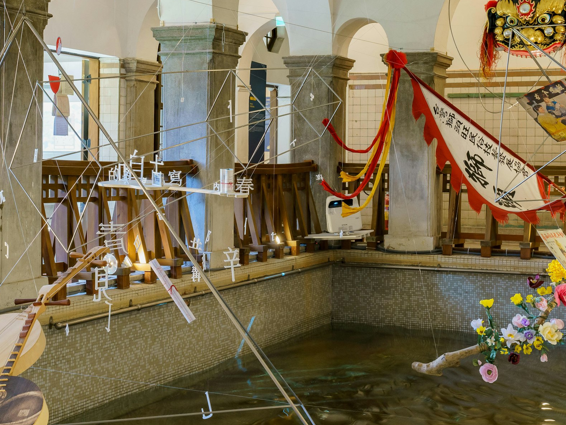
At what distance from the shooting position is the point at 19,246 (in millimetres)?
5351

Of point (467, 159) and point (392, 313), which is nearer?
point (467, 159)

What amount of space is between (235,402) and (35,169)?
1981mm

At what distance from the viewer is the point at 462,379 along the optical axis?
21.7ft

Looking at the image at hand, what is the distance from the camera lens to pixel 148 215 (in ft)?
21.6

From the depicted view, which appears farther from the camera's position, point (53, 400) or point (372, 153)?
point (372, 153)

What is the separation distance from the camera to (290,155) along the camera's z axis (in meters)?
13.3

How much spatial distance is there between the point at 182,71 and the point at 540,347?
3.84 metres

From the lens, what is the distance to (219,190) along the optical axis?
5557mm

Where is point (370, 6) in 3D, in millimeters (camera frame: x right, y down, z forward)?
(859, -2029, 9126)

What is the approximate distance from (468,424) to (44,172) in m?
2.95

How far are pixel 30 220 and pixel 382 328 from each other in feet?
13.9

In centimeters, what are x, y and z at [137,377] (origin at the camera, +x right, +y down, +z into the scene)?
(-94, 105, 608)

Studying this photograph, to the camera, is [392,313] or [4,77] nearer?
[4,77]

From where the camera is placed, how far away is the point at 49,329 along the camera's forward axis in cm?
522

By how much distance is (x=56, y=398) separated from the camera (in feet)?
17.4

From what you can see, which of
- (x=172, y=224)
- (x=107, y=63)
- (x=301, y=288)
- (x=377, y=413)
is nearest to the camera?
(x=377, y=413)

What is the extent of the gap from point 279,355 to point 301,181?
2197 mm

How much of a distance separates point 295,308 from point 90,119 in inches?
171

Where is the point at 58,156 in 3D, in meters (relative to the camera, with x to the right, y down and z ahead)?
(-1.57, -0.39, 6.51)

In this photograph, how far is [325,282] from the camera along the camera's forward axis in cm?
891

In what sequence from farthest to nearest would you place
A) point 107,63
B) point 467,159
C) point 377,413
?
point 107,63
point 377,413
point 467,159

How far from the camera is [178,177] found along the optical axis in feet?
22.1
